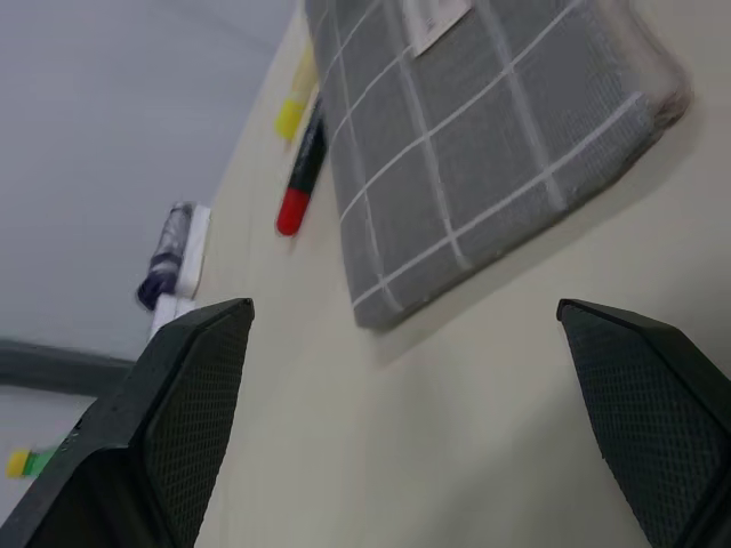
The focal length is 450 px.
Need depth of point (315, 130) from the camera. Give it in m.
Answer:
0.303
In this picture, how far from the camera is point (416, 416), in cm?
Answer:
13.5
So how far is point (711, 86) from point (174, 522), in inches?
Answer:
4.9
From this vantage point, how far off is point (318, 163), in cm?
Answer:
30.9
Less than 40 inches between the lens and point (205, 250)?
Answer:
yes
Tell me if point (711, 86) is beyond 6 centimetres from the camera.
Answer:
yes
